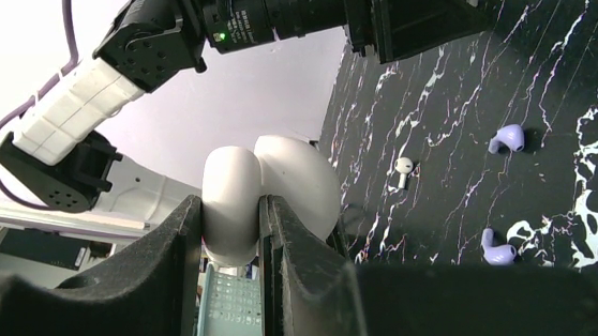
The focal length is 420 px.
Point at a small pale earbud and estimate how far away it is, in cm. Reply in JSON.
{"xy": [510, 136], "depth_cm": 25.3}
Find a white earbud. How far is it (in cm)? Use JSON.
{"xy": [403, 165], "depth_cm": 40.6}
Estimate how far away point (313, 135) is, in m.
0.87
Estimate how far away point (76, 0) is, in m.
0.76
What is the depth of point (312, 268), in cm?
8.0
